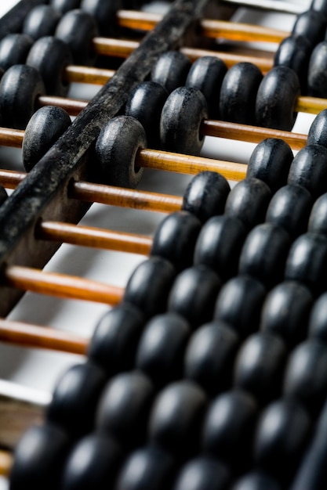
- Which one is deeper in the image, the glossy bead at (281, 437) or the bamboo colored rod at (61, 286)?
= bamboo colored rod
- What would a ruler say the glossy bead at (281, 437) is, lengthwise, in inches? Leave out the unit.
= 0.6
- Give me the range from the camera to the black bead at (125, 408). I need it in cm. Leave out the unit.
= 26.5
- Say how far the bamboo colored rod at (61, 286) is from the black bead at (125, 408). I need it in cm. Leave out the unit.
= 5.1
